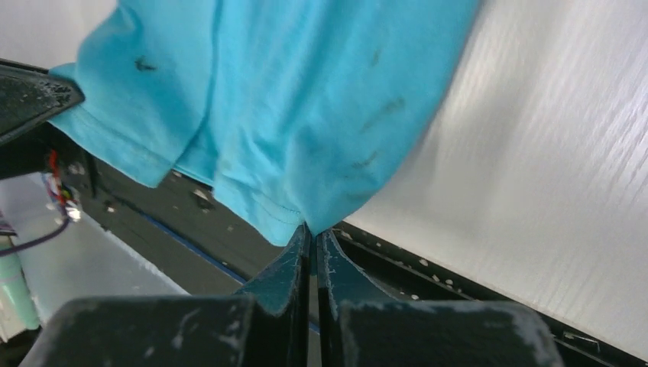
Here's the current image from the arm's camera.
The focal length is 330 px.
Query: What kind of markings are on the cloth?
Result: A few dark smudges or stains
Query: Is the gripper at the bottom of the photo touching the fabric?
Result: Yes, the tips of the gripper are touching the lower edge of the fabric.
Query: which one is more distant the spot at (202,196) or the spot at (584,235)
Result: the spot at (202,196)
Query: What distance is the spot at (329,281) from the camera at? Answer in cm.
Result: 8.4 cm
Query: Could you check if the spot at (529,116) is closer to the camera than 20 cm? (yes/no)
Result: yes
Query: Compute the depth of the point seen at (269,219) in camera coordinates. Answer in cm.
Result: 17.7 cm
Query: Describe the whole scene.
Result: A dark gripper at the bottom of the view is closed on a piece of bright fabric next to a pale, smooth surface. Another dark tool-like part reaches in from the left and touches the fabric too. Beneath the fabric is a dark strip, with some wires and blurry clutter at the lower left.
